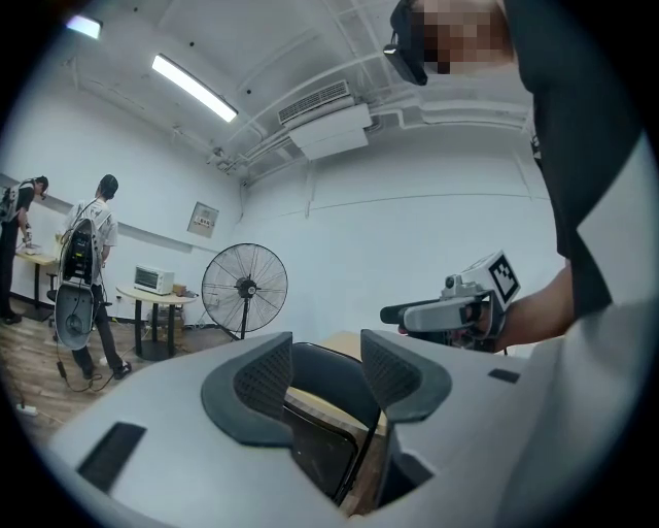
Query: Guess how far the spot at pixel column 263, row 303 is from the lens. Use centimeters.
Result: The depth is 138.9 centimeters.
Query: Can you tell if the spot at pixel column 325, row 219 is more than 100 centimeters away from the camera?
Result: Yes
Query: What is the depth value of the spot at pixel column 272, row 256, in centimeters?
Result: Somewhere near 142.6 centimeters.
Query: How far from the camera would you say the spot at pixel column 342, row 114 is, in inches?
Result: Approximately 51.3 inches.
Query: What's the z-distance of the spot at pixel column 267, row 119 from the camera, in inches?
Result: Approximately 68.3 inches.
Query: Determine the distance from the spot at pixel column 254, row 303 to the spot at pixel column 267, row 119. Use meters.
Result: About 2.518 meters, straight-line.
